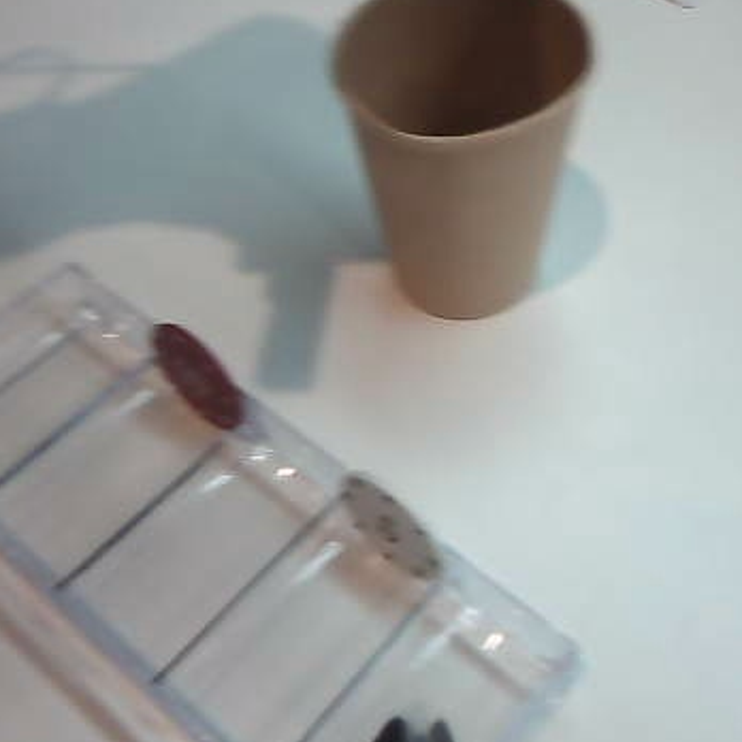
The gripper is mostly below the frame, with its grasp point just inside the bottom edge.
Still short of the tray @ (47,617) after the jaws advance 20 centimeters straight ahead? No
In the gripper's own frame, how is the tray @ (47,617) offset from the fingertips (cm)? 12.3 left, 12.7 down and 12.9 forward
